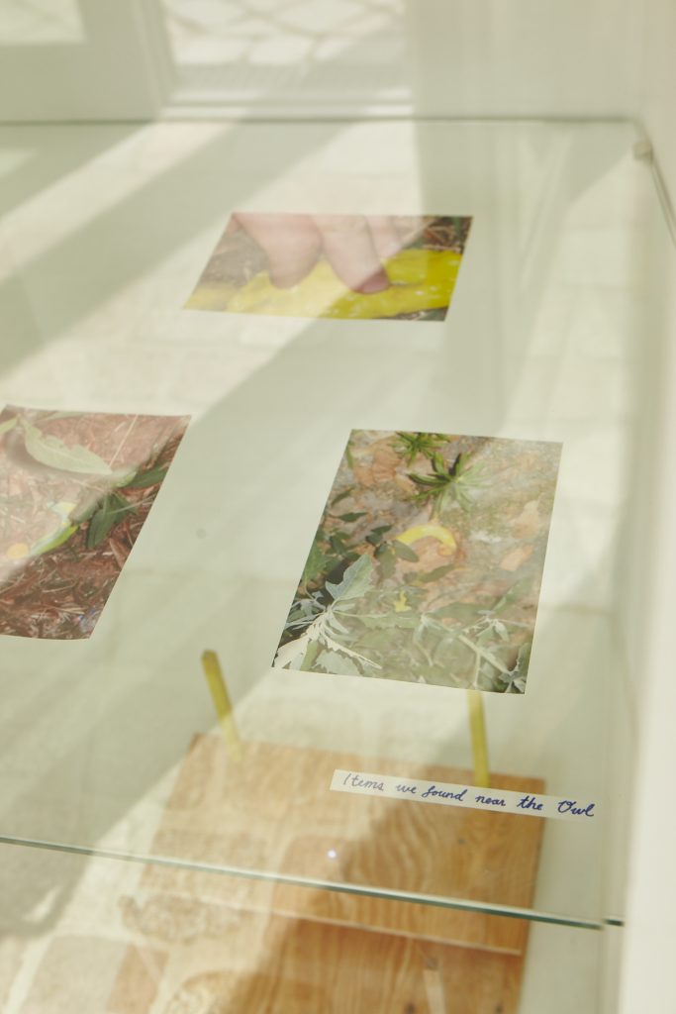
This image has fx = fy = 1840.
Question: What would a ruler say the white paper strip is, lengthwise?
Answer: 4.3 in

Question: Tell me the actual length of the photograph of hand at (x=334, y=266).
Answer: 5.5 in

Question: Before I pick it up, is the photograph of plants at (x=428, y=561) wider than 1.9 in?
Answer: yes

